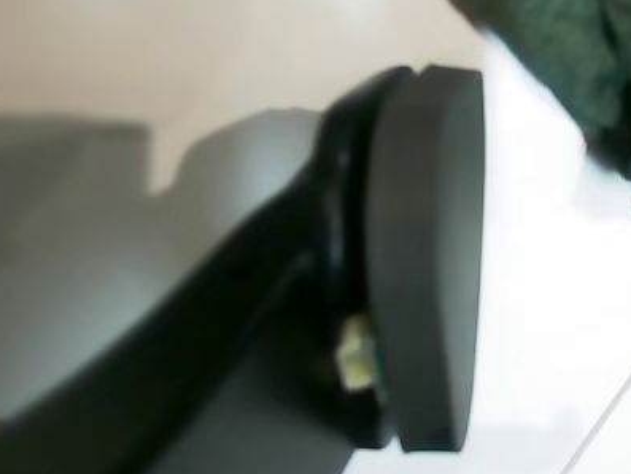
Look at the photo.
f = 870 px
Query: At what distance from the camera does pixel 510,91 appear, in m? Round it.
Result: about 0.19 m
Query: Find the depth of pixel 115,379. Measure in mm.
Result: about 75 mm
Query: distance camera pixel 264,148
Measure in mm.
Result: about 191 mm
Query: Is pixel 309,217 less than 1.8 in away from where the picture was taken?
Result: no
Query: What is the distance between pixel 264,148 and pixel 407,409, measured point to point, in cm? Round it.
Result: about 11 cm
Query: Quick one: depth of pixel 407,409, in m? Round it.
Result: about 0.09 m
